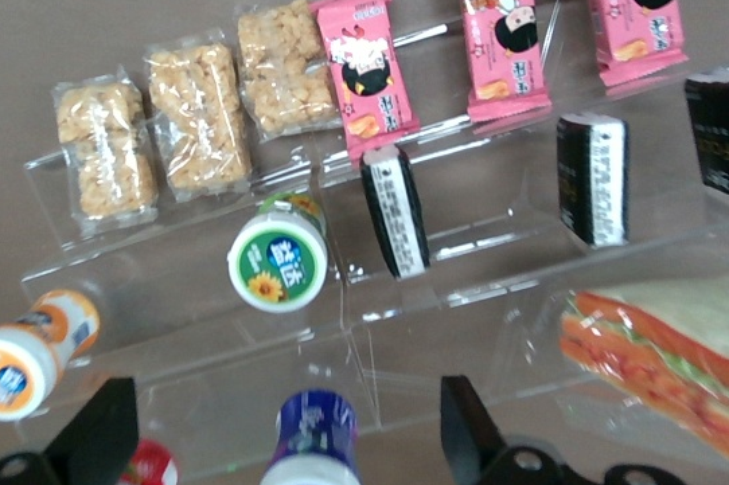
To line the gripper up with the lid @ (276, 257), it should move 1.8 cm left and 0.6 cm up.
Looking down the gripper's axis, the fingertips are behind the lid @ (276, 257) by 13.5 cm.
